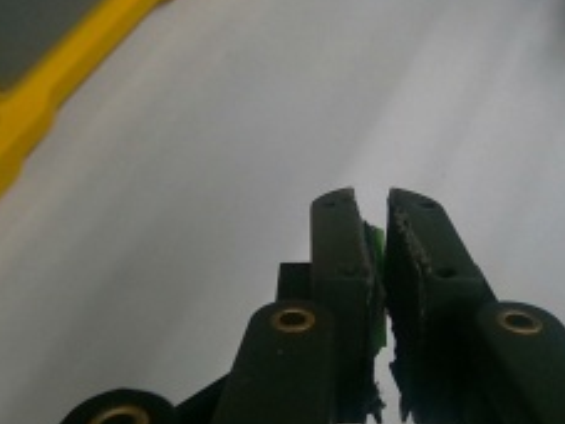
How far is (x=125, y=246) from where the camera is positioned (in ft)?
0.77

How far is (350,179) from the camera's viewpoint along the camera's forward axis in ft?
0.86

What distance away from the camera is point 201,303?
0.23 meters

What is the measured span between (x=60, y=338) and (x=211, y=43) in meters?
0.16

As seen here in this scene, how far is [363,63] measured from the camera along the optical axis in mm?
288

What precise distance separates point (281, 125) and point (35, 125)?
0.357ft

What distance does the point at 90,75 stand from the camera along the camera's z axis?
0.26 meters

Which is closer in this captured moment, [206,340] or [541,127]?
[206,340]

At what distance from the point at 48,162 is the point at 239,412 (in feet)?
0.71

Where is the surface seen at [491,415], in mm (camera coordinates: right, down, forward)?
(27, 26, 67)

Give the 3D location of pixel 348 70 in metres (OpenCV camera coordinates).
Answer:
(0.036, -0.076, 0.285)

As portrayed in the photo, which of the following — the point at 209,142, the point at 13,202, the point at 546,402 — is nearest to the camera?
the point at 546,402

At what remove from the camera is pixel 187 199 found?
24.7 cm

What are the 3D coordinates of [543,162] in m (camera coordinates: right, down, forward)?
(0.141, -0.027, 0.279)

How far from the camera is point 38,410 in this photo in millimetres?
208

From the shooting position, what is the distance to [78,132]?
0.25 m

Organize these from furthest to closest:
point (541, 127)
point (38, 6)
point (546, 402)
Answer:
point (541, 127) > point (38, 6) > point (546, 402)

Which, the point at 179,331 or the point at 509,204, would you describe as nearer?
the point at 179,331

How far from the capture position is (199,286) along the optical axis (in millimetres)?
233

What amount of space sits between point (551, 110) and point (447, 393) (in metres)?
0.26

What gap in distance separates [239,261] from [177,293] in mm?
29

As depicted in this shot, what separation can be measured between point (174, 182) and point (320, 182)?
0.224 ft
